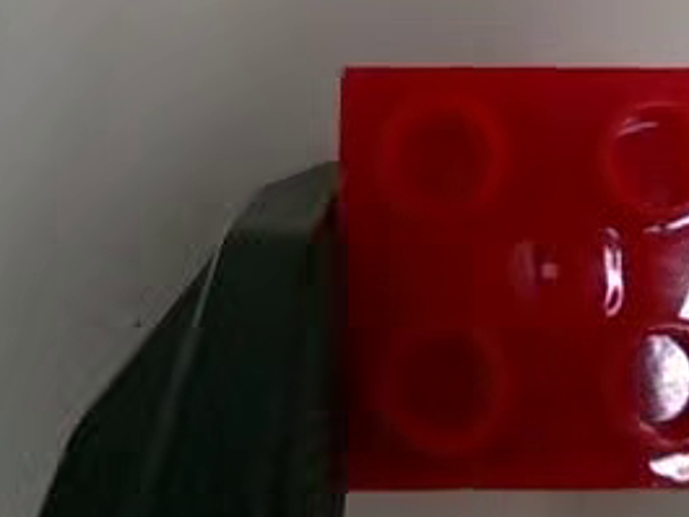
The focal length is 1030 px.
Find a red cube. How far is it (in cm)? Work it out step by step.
Location: (542, 274)
Edges: (547, 68), (547, 487)
Span in pixels = 487 - 68 = 419 px
True span ≈ 3.1 cm
Distance = focal length * true span / span in pixels = 1030 * 3.1 / 419 = 7.6 cm
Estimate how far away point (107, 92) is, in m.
0.123
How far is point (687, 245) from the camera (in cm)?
7.8
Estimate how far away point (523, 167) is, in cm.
7.8
